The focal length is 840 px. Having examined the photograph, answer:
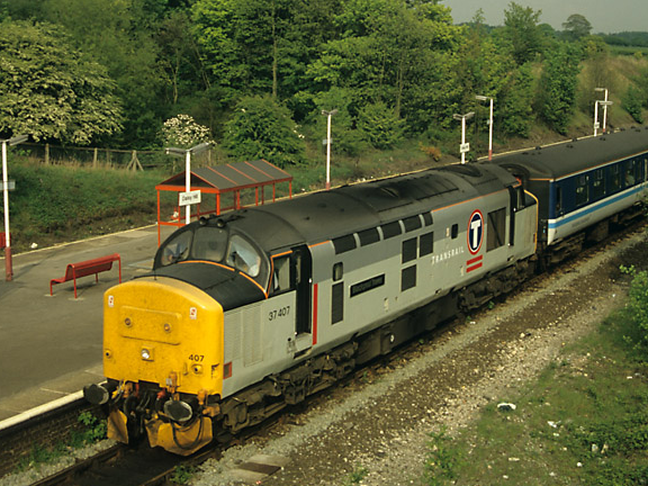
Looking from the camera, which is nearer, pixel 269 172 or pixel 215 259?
pixel 215 259

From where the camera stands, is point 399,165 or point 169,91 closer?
point 399,165

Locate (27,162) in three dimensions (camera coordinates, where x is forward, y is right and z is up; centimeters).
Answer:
(3460, -1207, 327)

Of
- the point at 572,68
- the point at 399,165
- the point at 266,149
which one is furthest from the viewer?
the point at 572,68

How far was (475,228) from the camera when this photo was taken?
66.6 ft

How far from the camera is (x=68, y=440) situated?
14.0m

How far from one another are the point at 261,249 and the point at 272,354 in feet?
5.75

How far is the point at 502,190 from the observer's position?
2196 centimetres

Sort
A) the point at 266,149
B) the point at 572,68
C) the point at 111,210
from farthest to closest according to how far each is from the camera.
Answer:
the point at 572,68
the point at 266,149
the point at 111,210

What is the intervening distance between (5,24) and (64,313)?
83.9 ft

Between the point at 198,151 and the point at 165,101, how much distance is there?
1609 inches

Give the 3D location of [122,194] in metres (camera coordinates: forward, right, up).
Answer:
(34.71, -8.27, 2.00)

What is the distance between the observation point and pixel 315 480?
12.9 metres

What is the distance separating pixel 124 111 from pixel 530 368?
32683 millimetres

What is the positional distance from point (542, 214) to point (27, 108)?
23.5 meters

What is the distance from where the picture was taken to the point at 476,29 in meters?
68.0

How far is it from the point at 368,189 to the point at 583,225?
11.8 meters

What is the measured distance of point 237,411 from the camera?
1338 centimetres

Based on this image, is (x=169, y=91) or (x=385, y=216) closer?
(x=385, y=216)

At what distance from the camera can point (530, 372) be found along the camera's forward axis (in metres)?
17.6

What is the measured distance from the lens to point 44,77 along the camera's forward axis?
37978 millimetres

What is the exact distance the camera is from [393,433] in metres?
14.6

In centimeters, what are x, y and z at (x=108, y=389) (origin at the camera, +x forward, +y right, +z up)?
(1345, -343, -234)
